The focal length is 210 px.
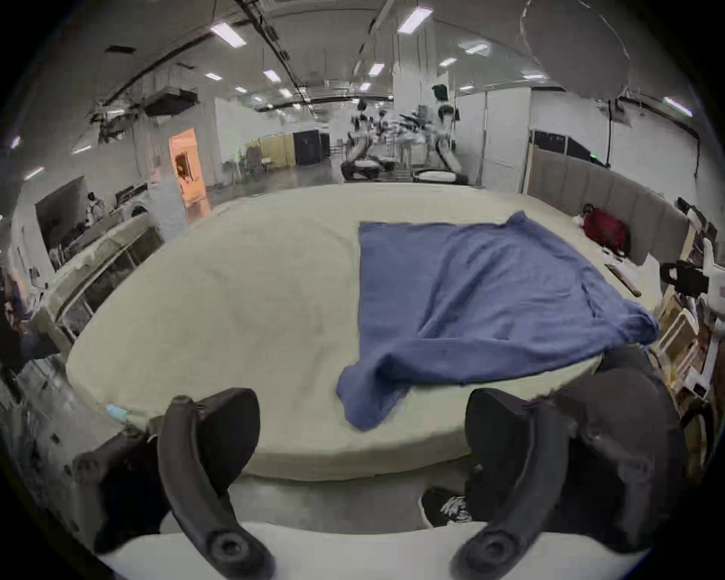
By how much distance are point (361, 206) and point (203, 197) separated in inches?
257.40

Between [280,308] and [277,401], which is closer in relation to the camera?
[277,401]

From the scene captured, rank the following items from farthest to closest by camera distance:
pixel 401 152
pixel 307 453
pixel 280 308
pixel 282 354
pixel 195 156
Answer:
pixel 195 156 > pixel 401 152 > pixel 280 308 > pixel 282 354 > pixel 307 453

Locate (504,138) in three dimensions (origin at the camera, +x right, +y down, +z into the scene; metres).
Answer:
(2.022, -2.182, 2.103)

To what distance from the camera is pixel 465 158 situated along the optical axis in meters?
3.171

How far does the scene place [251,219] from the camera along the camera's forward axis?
0.655 m

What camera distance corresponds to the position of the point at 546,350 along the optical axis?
0.193 m

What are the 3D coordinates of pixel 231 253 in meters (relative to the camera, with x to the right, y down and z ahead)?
(-0.312, -0.087, 0.443)

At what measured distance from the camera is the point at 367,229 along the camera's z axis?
1.627 ft

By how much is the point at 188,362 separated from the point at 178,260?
1.399ft

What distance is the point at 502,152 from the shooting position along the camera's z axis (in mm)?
2249

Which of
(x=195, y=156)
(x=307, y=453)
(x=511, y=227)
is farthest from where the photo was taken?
(x=195, y=156)

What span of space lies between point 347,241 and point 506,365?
375mm

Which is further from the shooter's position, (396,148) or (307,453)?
(396,148)

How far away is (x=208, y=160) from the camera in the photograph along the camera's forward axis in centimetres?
462.2

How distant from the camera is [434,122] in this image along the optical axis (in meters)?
2.034

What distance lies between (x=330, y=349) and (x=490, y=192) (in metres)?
1.240

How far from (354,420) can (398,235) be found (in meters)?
0.387

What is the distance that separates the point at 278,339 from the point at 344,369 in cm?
9.2

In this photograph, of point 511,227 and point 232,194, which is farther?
point 232,194

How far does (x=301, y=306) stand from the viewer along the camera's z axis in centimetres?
29.0

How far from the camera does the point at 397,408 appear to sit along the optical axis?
17.6 cm

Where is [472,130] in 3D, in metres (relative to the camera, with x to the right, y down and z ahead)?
(1.903, -2.784, 2.711)
